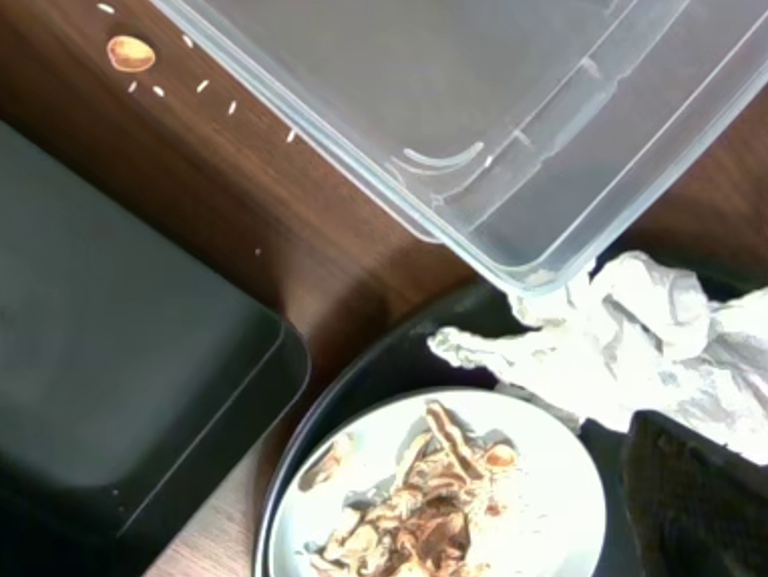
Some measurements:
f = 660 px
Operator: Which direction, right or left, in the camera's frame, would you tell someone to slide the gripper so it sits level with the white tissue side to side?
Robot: right
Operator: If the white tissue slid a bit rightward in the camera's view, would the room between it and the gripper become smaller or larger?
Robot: larger
